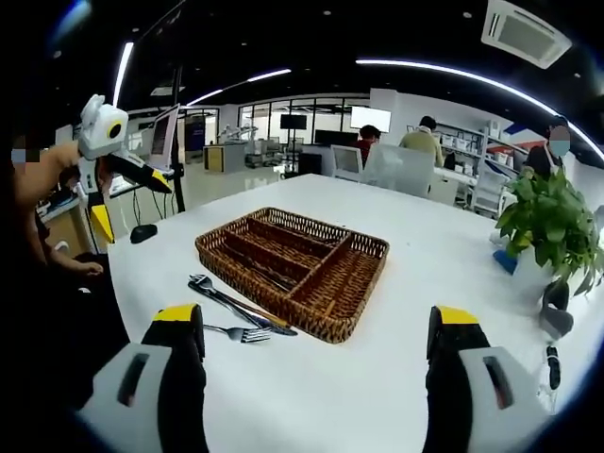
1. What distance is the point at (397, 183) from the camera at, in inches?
46.4 inches
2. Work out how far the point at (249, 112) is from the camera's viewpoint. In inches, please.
218.4 inches
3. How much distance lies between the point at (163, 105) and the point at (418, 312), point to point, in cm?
716.4 centimetres
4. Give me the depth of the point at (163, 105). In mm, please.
4087 millimetres
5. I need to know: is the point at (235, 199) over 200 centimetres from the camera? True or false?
false
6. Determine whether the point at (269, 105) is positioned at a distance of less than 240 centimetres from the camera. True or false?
false
